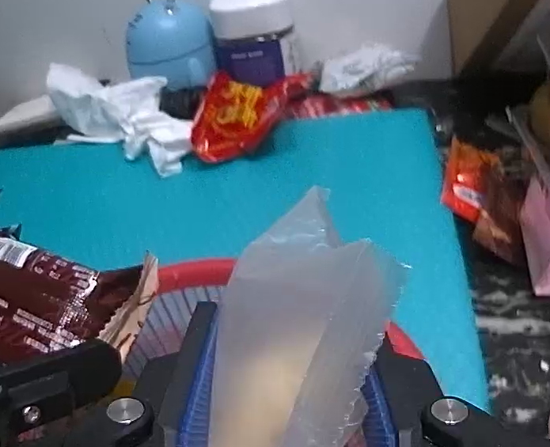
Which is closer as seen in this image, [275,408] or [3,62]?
[275,408]

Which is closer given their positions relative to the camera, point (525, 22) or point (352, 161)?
point (525, 22)

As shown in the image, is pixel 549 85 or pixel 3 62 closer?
pixel 549 85

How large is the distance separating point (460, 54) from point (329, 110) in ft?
0.401

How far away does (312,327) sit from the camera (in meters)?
0.096

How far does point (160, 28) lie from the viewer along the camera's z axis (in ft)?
1.240

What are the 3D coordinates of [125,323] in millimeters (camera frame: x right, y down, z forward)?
(-49, 33, 152)

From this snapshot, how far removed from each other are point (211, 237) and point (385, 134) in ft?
0.486

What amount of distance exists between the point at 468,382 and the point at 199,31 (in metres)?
0.339

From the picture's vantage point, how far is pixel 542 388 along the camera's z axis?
199 millimetres

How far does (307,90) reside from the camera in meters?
0.400

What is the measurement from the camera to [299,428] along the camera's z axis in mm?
86

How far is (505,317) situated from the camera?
0.233 meters

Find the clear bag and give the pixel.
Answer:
(289,362)

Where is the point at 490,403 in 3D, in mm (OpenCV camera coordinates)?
(99, 85, 200)

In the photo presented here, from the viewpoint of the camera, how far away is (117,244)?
31.6 cm

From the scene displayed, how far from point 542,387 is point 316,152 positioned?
22.4 centimetres

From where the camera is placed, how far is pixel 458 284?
9.42 inches
